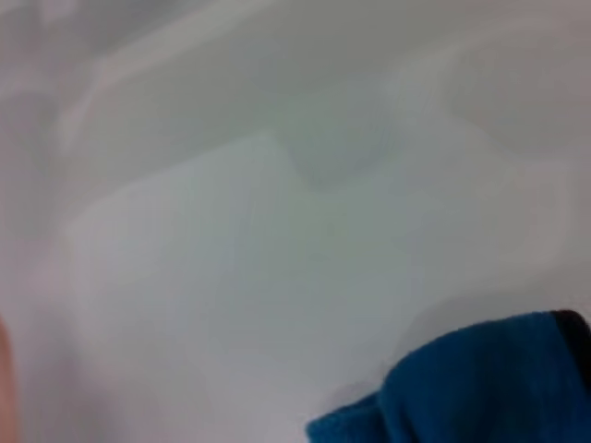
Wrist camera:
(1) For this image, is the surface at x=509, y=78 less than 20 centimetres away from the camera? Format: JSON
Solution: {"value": false}
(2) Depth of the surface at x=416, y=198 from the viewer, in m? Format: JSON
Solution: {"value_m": 0.233}
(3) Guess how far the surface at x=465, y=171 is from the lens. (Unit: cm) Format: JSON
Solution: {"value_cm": 23.0}
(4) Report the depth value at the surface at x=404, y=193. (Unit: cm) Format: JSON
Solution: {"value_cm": 23.6}
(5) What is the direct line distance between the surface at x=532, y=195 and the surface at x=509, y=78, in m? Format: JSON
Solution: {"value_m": 0.054}
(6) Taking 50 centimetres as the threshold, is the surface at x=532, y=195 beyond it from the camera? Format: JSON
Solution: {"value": false}
